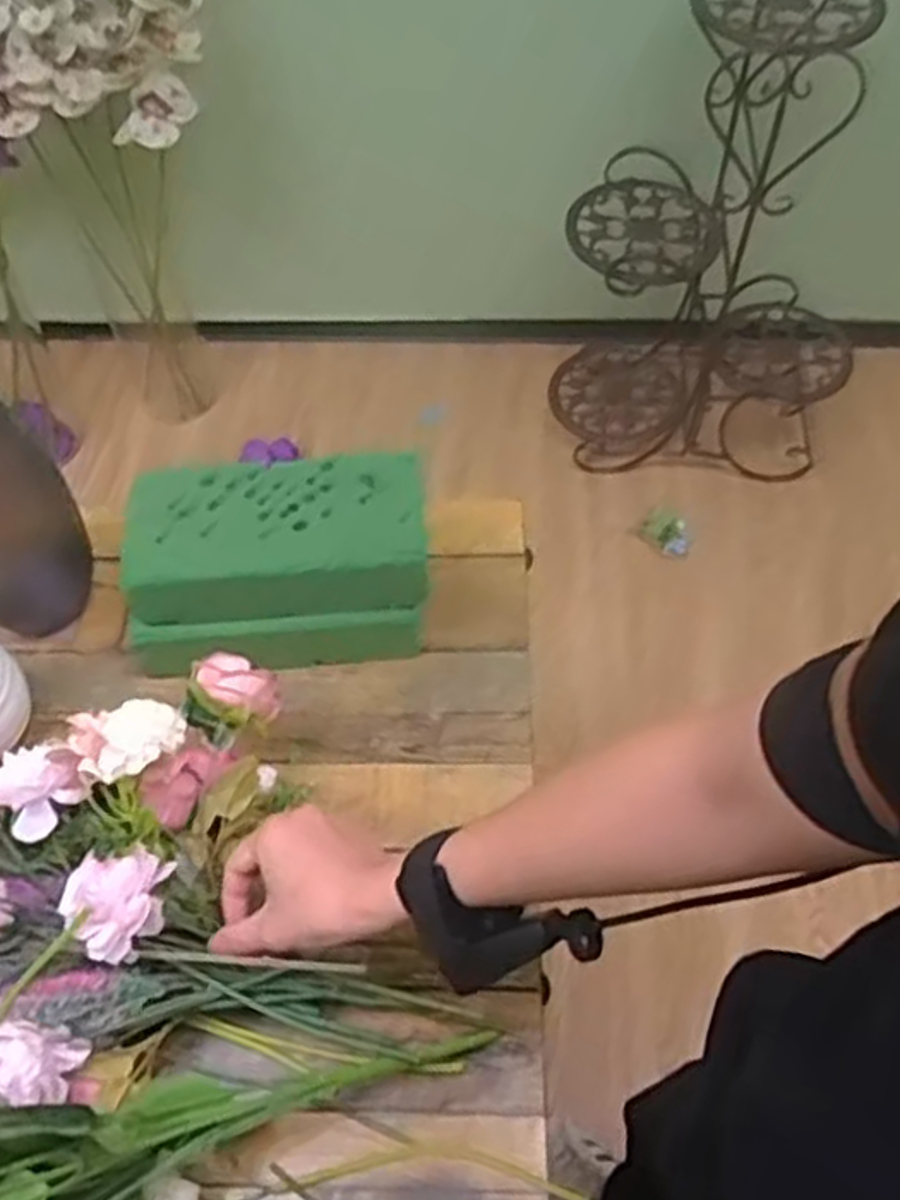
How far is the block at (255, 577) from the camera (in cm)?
83.5
